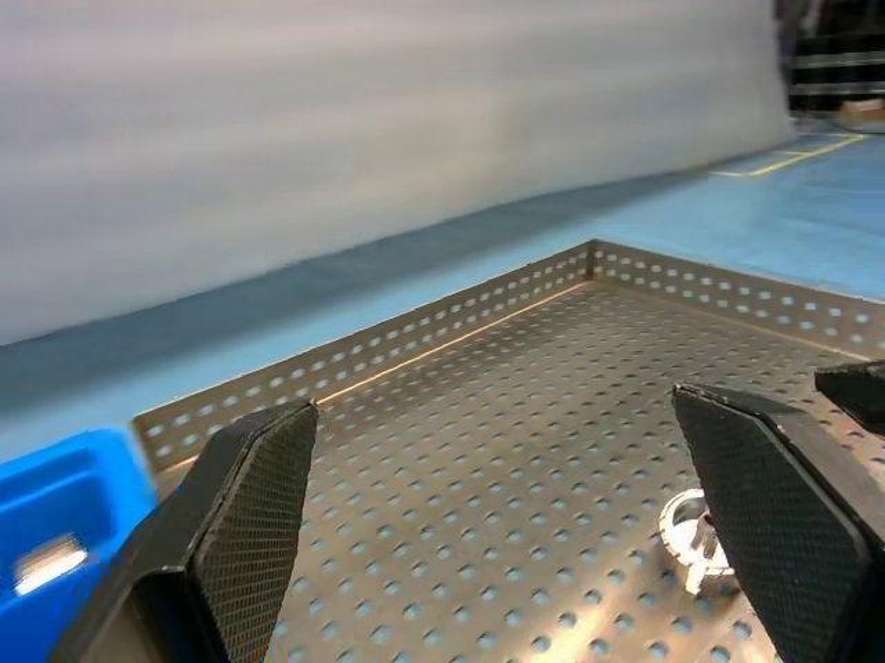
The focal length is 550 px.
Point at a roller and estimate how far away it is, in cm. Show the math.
Pixel: (692, 531)
Edges: (675, 497), (704, 577)
Size in pixels = √((704 − 675)² + (577 − 497)²) = 85 px
Real size ≈ 3.7 cm
Depth = focal length × real size / size in pixels = 550 × 3.7 / 85 = 23.9 cm
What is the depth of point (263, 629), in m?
0.08
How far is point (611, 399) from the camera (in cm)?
34.8
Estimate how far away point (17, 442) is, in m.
0.36
